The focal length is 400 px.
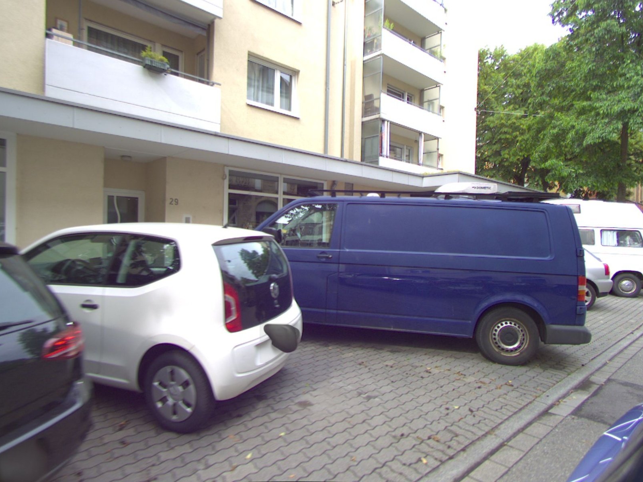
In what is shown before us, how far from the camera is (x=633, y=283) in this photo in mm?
10964

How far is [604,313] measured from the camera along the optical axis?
8.54m

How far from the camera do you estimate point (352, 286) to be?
5.03m

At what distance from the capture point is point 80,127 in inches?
261

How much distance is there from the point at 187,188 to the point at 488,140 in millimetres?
25939

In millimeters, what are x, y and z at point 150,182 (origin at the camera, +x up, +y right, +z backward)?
(1446, -4397, -9954)

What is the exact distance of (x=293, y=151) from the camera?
10.1 metres

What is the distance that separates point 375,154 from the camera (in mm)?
18337

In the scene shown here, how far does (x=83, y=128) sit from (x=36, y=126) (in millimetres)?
863

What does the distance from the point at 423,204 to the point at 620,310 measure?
666 centimetres

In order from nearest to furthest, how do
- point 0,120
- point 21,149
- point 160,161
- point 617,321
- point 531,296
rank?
point 531,296 < point 0,120 < point 21,149 < point 617,321 < point 160,161

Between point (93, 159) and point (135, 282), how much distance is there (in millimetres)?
6413

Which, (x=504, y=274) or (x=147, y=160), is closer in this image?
(x=504, y=274)

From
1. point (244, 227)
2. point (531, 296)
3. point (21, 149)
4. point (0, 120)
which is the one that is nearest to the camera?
point (244, 227)

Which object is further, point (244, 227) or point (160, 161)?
point (160, 161)

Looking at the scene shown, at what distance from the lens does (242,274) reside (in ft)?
11.5

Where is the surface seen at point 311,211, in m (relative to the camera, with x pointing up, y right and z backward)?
(0.48, -0.18, -6.71)

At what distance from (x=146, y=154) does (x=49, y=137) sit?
78.2 inches

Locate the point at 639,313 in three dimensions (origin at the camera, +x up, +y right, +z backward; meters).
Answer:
(-1.44, 6.60, -8.78)

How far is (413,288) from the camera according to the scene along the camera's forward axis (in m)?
4.94

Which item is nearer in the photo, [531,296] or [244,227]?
[244,227]

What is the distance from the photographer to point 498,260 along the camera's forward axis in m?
4.86

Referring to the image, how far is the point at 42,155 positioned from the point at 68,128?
1.21 metres
